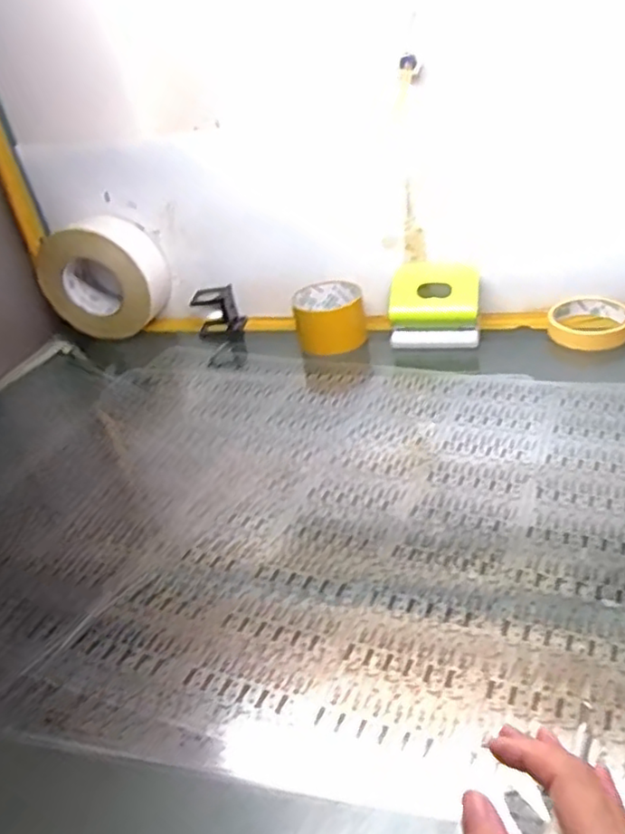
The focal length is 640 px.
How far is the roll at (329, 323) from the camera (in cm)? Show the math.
Edge pixels: (331, 280), (331, 356)
True span ≈ 9.0 cm
Apparent span = 356 − 280 = 76 px
Distance from the camera = focal length × true span ÷ apparent span = 640 × 9.0 ÷ 76 = 75.8 cm
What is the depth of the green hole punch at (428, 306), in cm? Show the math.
Edge pixels: (387, 306), (479, 306)
True span ≈ 10.3 cm
Apparent span = 479 − 387 = 92 px
Distance from the camera = focal length × true span ÷ apparent span = 640 × 10.3 ÷ 92 = 71.7 cm
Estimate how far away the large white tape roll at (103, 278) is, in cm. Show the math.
Edge pixels: (36, 275), (170, 275)
True span ≈ 17.1 cm
Apparent span = 170 − 36 = 134 px
Distance from the camera = focal length × true span ÷ apparent span = 640 × 17.1 ÷ 134 = 81.7 cm
